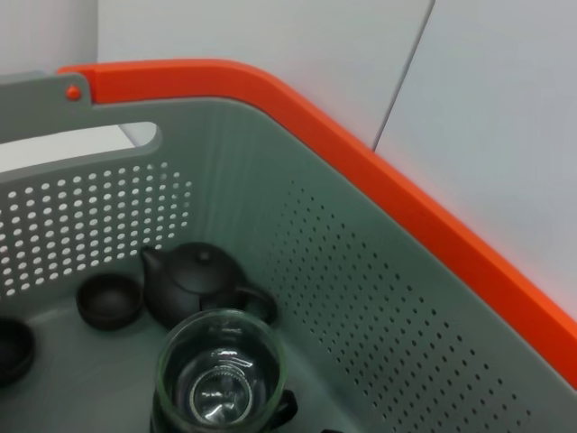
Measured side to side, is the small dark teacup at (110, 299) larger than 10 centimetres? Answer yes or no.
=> No.
